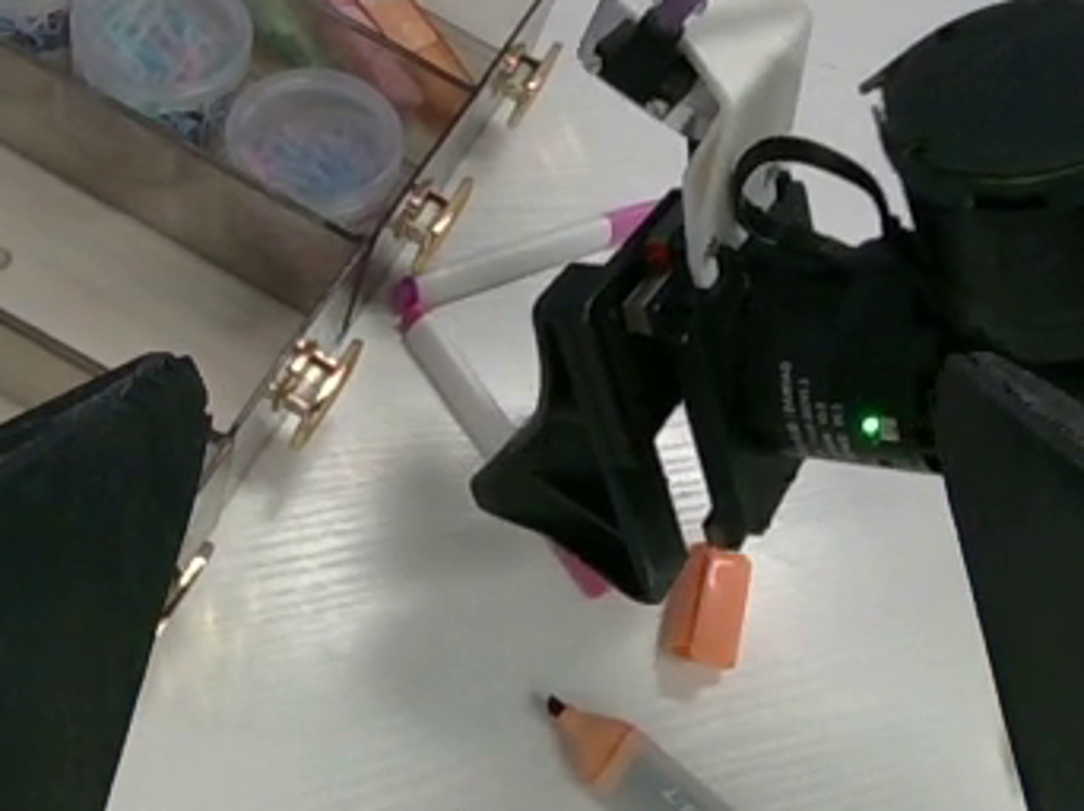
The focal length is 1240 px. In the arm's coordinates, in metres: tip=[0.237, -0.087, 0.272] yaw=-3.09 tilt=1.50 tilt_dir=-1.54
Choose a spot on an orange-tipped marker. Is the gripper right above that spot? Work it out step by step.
Orange-tipped marker: pixel (638, 780)
Spot straight below the gripper: (312, 800)
Gap right in the picture ≈ 0.099 m
Gap up in the picture ≈ 0.010 m
Picture right, in the arm's axes = (cos(yaw), sin(yaw)) = (cos(-3.09), sin(-3.09)) = (-0.999, -0.052)
Picture up, in the arm's axes = (-sin(yaw), cos(yaw)) = (0.052, -0.999)
Move = gap right × picture right + gap up × picture up = 0.099 × (-0.999, -0.052) + 0.010 × (0.052, -0.999) = (-0.098, -0.015) m
Target = tip + move = (0.237, -0.087) + (-0.098, -0.015) = (0.139, -0.102) m
Distance to move = √((-0.098)² + (-0.015)²) = 0.099 m
Lined up (within 0.02 m)? 0.099 ≥ 0.02, so no
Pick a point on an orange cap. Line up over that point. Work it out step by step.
Orange cap: pixel (708, 603)
Spot straight below the gripper: (312, 800)
Gap right in the picture ≈ 0.123 m
Gap up in the picture ≈ 0.067 m
Picture right, in the arm's axes = (cos(yaw), sin(yaw)) = (cos(-3.09), sin(-3.09)) = (-0.999, -0.052)
Picture up, in the arm's axes = (-sin(yaw), cos(yaw)) = (0.052, -0.999)
Move = gap right × picture right + gap up × picture up = 0.123 × (-0.999, -0.052) + 0.067 × (0.052, -0.999) = (-0.119, -0.073) m
Target = tip + move = (0.237, -0.087) + (-0.119, -0.073) = (0.118, -0.160) m
Distance to move = √((-0.119)² + (-0.073)²) = 0.140 m
Lined up to begin with (within 0.02 m)? 0.140 ≥ 0.02, so no
